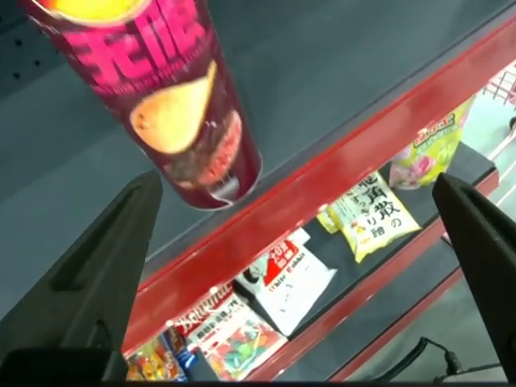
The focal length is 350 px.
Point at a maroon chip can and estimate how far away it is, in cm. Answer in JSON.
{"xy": [139, 44], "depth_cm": 13.5}
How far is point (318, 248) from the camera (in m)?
0.64
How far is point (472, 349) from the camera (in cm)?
95.0
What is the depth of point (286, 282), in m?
0.60
